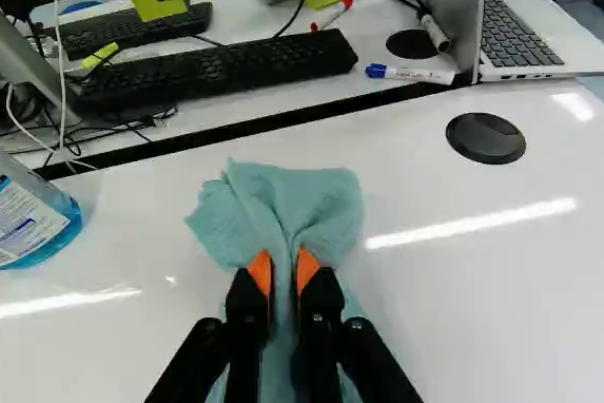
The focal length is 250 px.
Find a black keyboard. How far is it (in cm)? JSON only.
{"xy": [221, 70], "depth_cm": 38.8}
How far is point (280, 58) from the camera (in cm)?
39.0
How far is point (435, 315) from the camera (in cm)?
22.5
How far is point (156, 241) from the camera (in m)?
0.295
